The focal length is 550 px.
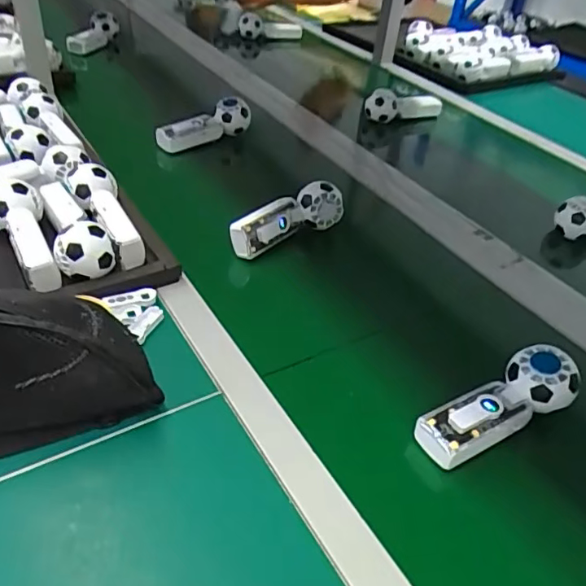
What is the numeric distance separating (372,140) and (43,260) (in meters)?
0.78

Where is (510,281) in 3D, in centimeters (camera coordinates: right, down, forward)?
(29.4, -1.6, 74.1)

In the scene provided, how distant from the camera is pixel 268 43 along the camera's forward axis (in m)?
1.63

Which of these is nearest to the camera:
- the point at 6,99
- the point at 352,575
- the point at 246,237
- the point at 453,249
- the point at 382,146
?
the point at 352,575

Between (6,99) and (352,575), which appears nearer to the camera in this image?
(352,575)

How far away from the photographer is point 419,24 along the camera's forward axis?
4.992 feet

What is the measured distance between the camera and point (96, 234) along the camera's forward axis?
589 millimetres

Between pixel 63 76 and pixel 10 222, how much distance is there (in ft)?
2.13

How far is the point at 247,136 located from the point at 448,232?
0.42 m

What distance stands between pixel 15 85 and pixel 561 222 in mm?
900

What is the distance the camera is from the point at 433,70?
1463mm

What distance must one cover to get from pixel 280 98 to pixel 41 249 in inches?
30.50

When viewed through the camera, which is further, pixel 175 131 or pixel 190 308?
pixel 175 131

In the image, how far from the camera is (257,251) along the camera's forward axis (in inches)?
27.45

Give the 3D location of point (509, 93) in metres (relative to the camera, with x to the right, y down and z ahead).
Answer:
(0.613, -0.567, 1.557)

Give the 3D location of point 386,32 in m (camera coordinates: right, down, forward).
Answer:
(0.248, -0.695, 1.461)

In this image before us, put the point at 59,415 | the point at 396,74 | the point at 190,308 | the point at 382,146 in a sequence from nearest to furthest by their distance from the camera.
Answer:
1. the point at 59,415
2. the point at 190,308
3. the point at 382,146
4. the point at 396,74

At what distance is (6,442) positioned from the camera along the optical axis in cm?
45.3

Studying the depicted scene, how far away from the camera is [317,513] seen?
43.5cm

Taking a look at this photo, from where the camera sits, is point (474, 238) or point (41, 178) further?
point (474, 238)

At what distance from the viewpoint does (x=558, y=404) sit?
514 millimetres

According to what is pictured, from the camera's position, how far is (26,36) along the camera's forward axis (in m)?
1.01

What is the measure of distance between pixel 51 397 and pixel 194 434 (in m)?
0.13
